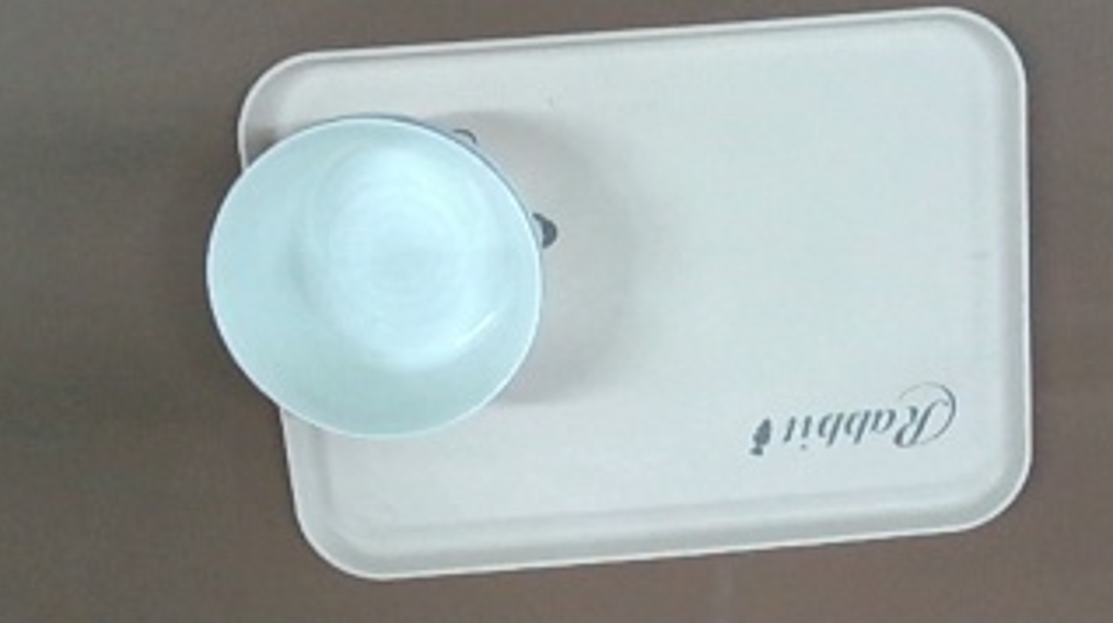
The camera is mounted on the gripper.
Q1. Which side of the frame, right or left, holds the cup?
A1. Left

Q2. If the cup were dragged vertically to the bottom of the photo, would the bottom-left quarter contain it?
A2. Yes

